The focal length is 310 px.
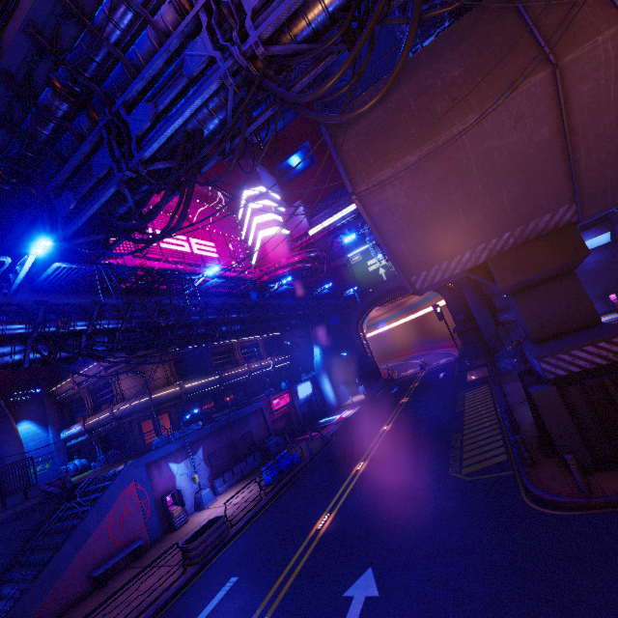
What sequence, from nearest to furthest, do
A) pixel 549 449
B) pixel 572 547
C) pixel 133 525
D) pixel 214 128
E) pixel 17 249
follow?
pixel 572 547 → pixel 214 128 → pixel 549 449 → pixel 17 249 → pixel 133 525

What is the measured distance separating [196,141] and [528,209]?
10883mm

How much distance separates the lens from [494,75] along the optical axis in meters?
8.27

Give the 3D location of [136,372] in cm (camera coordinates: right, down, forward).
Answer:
(-1257, 461, 2253)

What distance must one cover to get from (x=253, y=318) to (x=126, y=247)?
1517 centimetres

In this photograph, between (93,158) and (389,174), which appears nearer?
(389,174)

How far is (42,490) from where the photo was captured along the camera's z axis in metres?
19.9

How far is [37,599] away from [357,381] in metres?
34.3

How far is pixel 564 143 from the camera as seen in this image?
28.7 ft

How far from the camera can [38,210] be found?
41.7 ft

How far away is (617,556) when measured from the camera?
6.90 m

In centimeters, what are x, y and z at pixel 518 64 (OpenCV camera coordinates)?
(543, -636, 802)

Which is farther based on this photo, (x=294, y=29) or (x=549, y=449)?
(x=549, y=449)

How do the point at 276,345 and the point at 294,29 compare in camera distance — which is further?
the point at 276,345

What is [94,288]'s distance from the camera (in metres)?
13.6

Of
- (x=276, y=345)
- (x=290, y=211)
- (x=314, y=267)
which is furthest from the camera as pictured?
(x=290, y=211)

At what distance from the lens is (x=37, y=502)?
18.9 m

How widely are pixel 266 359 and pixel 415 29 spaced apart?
38.3m

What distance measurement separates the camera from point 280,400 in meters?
31.8

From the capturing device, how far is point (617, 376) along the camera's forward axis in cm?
941

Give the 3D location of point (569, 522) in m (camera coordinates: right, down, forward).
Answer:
(6.99, 5.74, 8.30)

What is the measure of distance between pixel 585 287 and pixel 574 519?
112 ft

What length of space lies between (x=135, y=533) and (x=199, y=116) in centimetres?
2071
